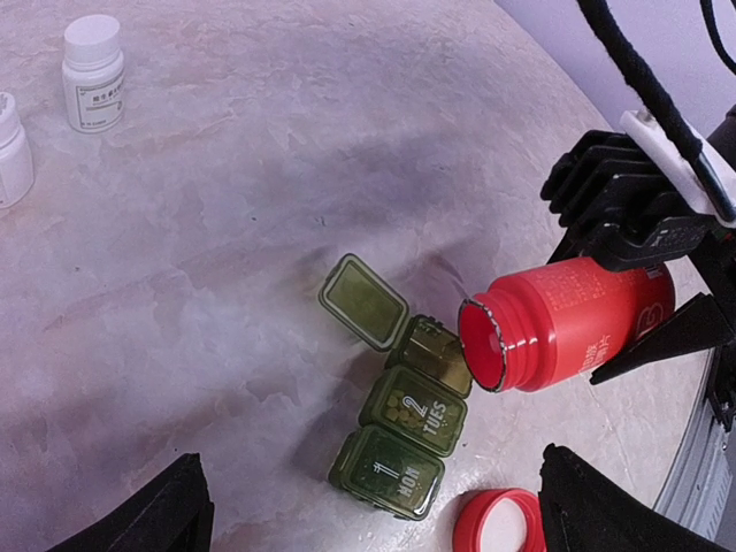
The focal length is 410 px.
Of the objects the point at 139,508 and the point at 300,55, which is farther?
the point at 300,55

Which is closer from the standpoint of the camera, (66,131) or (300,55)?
(66,131)

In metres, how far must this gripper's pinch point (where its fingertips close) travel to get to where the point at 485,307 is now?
0.082

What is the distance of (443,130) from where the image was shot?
0.992 ft

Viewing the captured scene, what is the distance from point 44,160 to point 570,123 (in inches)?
20.63

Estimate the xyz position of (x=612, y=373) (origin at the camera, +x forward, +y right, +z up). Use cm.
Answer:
(16.1, 11.2, -4.5)

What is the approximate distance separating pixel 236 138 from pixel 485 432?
0.213 metres

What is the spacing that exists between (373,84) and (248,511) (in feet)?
0.959

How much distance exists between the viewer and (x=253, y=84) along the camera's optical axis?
0.786 ft

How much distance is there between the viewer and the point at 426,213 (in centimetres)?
25.1

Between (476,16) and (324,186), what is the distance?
1.494 ft

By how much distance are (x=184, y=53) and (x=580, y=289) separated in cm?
27.4

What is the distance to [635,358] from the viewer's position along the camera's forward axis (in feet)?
0.488

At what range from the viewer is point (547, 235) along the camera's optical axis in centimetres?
30.0

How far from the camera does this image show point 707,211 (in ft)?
0.251

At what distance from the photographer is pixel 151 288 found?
0.160 m

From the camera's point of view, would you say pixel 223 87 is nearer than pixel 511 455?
No

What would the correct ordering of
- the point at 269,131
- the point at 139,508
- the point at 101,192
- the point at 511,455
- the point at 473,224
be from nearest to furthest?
1. the point at 139,508
2. the point at 101,192
3. the point at 511,455
4. the point at 269,131
5. the point at 473,224

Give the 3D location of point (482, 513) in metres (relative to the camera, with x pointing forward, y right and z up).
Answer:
(0.161, 0.052, -0.109)

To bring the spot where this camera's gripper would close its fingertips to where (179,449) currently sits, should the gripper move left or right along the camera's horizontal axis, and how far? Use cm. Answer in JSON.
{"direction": "left", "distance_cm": 7.5}

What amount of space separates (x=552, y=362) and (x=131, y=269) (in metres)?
0.181

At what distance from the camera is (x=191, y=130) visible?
8.03 inches

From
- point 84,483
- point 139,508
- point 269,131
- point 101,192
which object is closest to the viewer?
point 139,508

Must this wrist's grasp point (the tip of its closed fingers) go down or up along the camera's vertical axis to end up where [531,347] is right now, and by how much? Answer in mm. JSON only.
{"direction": "up", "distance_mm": 24}

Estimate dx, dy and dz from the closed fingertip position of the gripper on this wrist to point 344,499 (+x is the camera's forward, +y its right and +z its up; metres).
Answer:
(0.061, -0.012, -0.044)

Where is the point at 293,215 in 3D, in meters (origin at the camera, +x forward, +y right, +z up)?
(0.208, -0.039, 0.032)

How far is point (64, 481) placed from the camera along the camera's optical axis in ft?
0.363
